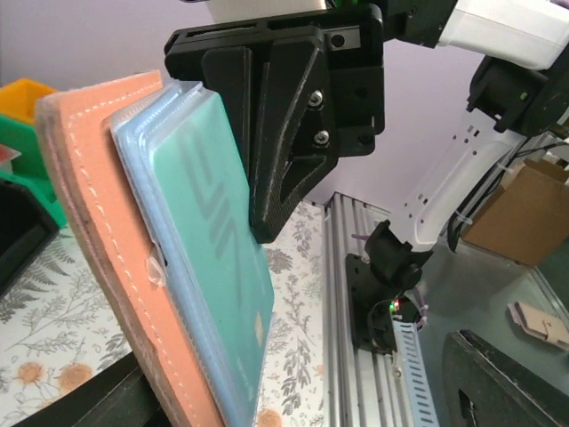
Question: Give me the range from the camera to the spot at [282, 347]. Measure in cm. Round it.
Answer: 51 cm

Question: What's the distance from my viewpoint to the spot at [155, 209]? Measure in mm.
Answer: 68 mm

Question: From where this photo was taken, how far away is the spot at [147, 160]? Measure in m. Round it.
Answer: 0.07 m

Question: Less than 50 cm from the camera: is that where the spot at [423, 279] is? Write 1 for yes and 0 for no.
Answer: 0

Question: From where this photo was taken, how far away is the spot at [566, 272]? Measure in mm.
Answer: 2921 mm

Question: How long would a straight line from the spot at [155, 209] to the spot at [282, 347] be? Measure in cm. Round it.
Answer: 47 cm

